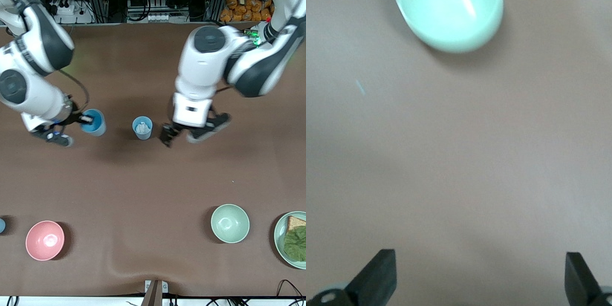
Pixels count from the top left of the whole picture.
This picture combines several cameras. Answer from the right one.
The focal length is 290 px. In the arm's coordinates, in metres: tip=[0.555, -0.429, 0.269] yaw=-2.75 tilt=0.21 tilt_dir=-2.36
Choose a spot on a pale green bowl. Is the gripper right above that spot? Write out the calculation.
Pale green bowl: at (449, 10)
Where the gripper would land: (457, 199)
Gap right in the picture ≈ -0.008 m
Gap up in the picture ≈ 0.273 m
Picture right, in the arm's axes = (cos(yaw), sin(yaw)) = (cos(-2.75), sin(-2.75)) = (-0.924, -0.382)
Picture up, in the arm's axes = (-sin(yaw), cos(yaw)) = (0.382, -0.924)
Move = gap right × picture right + gap up × picture up = -0.008 × (-0.924, -0.382) + 0.273 × (0.382, -0.924) = (0.112, -0.249) m
Goal = tip + move = (0.555, -0.429) + (0.112, -0.249) = (0.667, -0.678) m
Length of the move = √(0.112² + (-0.249)²) = 0.273 m
Lined up (within 0.02 m)? 0.273 ≥ 0.02, so no
